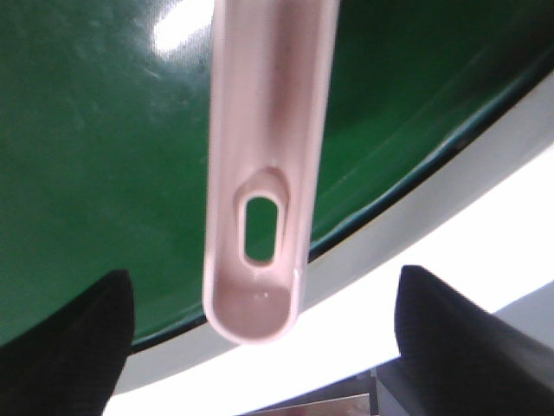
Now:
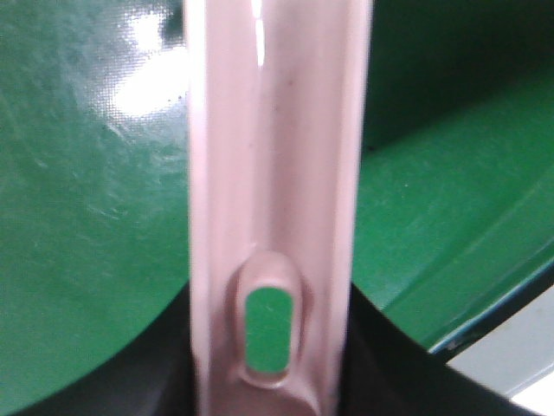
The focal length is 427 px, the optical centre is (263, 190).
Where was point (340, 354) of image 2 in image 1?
on the gripper
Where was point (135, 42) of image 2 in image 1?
out of view
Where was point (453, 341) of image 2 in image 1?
[463, 136]
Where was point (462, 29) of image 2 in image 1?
out of view
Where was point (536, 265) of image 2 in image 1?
out of view
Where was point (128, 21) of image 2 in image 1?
out of view
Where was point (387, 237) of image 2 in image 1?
out of view
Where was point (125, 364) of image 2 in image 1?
on the gripper
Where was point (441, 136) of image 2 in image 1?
out of view
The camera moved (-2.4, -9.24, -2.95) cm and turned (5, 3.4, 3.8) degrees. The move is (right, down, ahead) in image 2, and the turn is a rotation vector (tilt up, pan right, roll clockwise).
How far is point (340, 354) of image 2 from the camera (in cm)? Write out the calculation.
Same point in image 1: it moves with the camera, so can't triangulate
Depth by eye ≈ 7.8 cm
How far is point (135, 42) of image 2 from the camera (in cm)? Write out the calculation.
Same point in image 1: out of view, so can't triangulate
Depth by eye ≈ 15.2 cm
